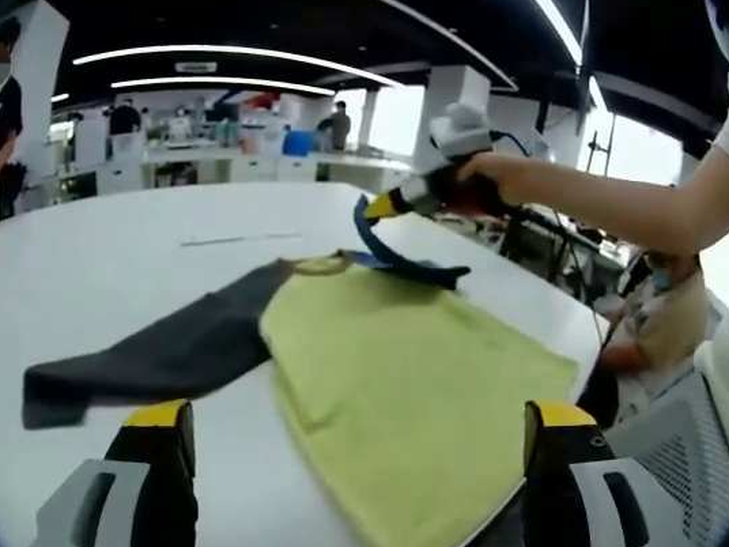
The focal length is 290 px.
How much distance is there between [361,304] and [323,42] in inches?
199.25

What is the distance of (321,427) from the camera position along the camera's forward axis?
0.676ft

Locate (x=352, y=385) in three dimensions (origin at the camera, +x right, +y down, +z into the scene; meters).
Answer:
(-0.011, 0.105, 0.257)

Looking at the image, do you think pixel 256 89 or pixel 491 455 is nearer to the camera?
pixel 491 455

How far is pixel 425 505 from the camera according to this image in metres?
0.154

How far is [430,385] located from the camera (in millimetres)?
274

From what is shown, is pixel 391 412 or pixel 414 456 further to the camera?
pixel 391 412

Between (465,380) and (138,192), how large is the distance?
1.133 meters

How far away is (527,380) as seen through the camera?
296 mm

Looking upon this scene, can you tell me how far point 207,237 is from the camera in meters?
0.526

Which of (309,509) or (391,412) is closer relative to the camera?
(309,509)

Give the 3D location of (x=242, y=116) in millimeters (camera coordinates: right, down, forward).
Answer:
(-2473, -3261, 4937)

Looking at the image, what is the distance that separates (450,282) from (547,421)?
40.3 cm

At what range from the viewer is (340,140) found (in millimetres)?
3973

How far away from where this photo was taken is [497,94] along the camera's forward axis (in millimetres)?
3925

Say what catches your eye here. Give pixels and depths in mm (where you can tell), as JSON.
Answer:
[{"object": "white table", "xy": [114, 278], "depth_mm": 329}, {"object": "dark grey sleeve", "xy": [169, 358], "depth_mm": 230}, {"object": "blue sleeve", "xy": [412, 268], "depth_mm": 448}, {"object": "chair", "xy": [672, 433]}]

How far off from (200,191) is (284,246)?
1.898 feet

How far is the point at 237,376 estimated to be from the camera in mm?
239
